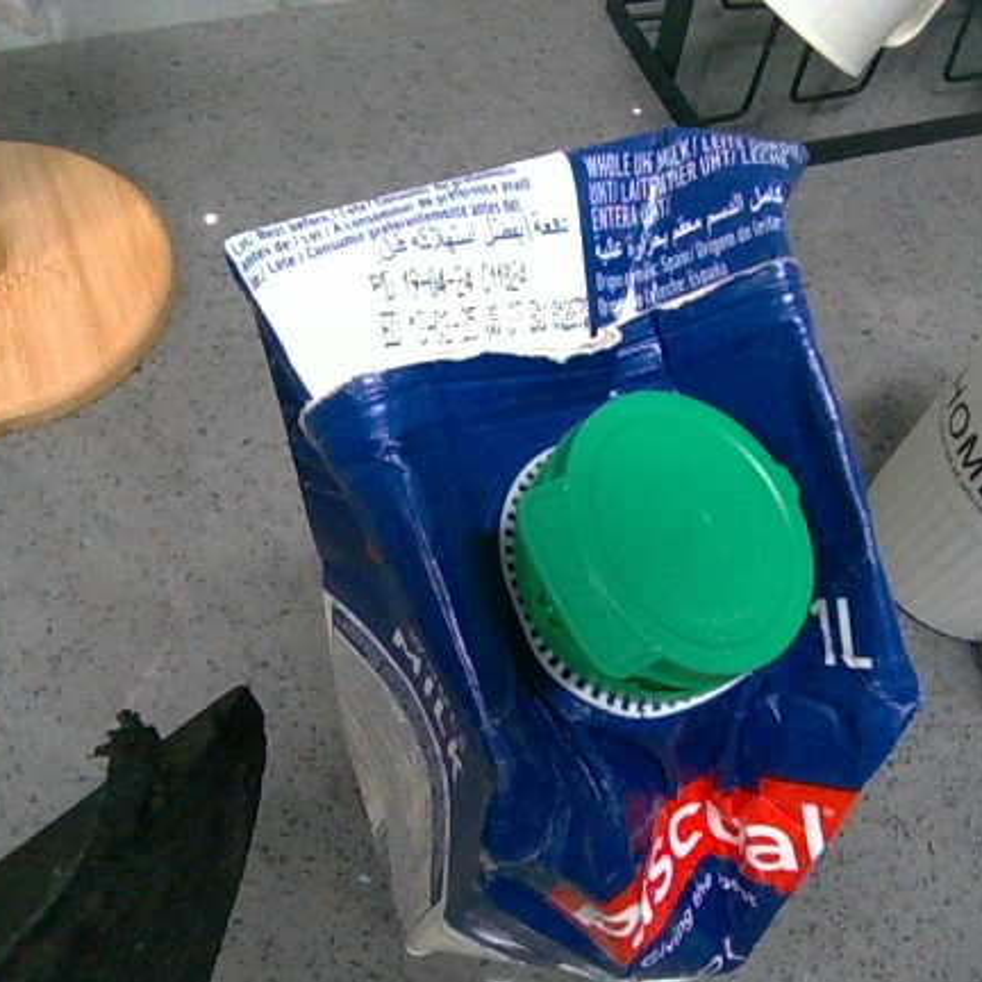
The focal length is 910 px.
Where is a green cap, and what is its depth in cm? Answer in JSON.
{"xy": [660, 544], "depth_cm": 8.6}
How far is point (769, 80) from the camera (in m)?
0.433
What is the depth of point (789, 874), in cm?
11.2
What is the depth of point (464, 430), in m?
0.090
